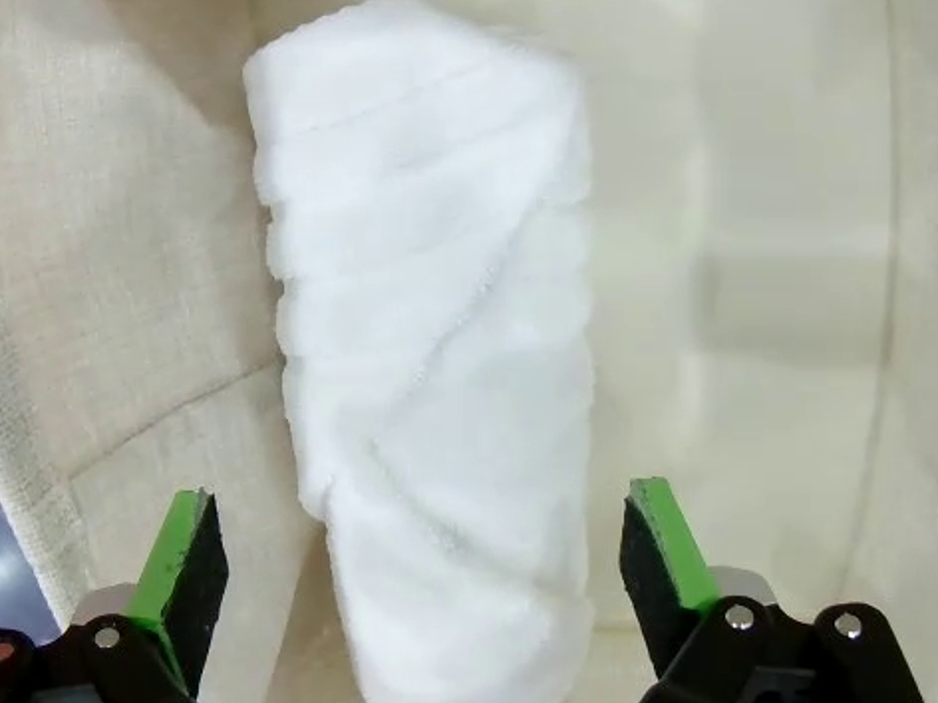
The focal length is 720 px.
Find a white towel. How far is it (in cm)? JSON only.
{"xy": [424, 161], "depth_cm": 15.1}
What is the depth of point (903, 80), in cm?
17.0
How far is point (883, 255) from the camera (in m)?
0.190
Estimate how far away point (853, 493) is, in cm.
21.5
